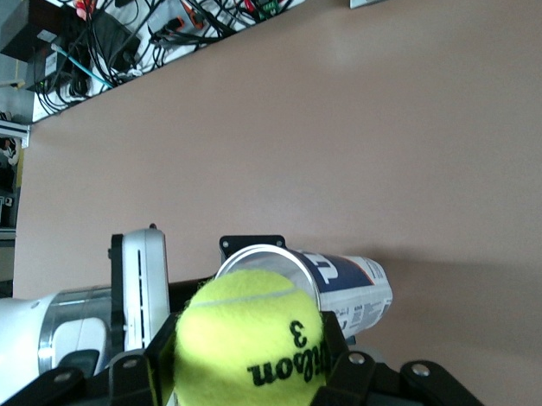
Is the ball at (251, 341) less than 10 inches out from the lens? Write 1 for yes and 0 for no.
1

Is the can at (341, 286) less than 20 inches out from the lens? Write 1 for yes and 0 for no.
1

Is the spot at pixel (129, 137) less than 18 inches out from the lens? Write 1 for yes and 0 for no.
0

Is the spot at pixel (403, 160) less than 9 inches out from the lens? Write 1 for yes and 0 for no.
0

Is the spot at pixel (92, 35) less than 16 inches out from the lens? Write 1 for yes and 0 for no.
0

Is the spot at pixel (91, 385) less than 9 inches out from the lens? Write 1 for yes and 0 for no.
1

